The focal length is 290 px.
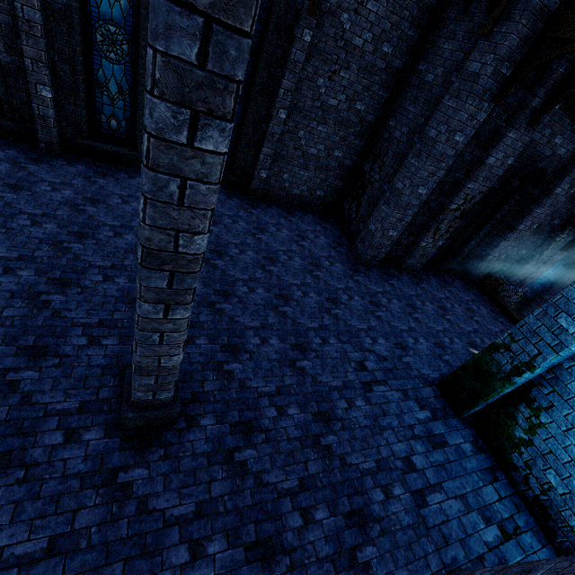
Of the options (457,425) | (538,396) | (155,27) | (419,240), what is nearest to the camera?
(155,27)

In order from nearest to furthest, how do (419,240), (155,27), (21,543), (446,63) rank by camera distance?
(155,27)
(21,543)
(446,63)
(419,240)

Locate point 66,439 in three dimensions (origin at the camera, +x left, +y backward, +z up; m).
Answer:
(2.84, -3.71, -1.96)

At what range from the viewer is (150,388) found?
3.54 meters

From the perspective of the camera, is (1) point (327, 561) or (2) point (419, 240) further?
(2) point (419, 240)

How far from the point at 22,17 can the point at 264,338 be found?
8675 mm

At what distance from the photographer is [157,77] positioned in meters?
1.50

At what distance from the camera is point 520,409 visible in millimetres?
5613

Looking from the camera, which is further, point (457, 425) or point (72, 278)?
point (457, 425)

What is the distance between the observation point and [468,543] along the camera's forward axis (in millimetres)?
4590

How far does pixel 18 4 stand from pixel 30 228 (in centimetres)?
479

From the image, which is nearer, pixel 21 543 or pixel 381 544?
pixel 21 543

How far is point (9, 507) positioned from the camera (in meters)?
3.12

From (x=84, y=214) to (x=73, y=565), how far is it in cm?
654

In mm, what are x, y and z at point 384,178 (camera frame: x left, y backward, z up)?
(-3197, -9516, 3613)

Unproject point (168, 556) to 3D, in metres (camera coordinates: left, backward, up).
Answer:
(1.36, -3.28, -3.07)

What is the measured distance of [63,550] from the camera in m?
3.04

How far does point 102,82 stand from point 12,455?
877 centimetres

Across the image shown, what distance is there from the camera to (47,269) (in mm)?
5383

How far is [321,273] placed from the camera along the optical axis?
341 inches

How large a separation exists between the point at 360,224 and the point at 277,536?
29.9 ft

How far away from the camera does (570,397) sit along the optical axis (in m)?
4.97

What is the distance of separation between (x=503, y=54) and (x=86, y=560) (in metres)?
10.9
